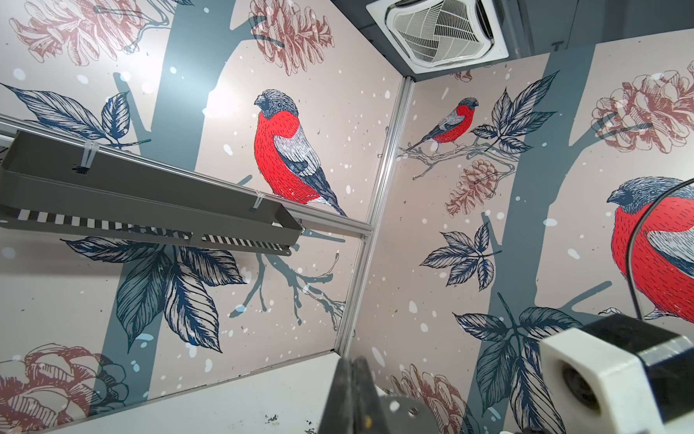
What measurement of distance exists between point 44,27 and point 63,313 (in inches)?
16.11

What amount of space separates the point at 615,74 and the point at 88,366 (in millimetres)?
1180

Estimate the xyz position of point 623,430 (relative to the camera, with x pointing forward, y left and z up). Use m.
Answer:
(0.103, -0.111, -0.080)

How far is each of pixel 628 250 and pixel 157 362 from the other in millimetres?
972

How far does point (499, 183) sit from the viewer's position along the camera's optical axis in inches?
27.13

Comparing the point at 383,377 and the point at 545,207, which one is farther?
the point at 383,377

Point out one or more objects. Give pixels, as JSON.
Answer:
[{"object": "plate", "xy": [403, 411]}]

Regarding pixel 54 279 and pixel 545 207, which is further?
pixel 545 207

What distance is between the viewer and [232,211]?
56.1cm

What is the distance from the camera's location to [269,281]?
0.721m

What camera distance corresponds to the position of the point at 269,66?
0.622 m

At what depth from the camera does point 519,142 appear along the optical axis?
0.670m

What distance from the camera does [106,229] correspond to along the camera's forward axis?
0.354 metres

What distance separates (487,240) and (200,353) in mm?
756

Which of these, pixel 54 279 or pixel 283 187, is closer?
pixel 54 279

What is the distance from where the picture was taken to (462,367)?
2.252 feet

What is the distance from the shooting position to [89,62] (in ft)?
1.368

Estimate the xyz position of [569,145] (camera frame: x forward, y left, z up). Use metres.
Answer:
(0.600, -0.515, 0.155)
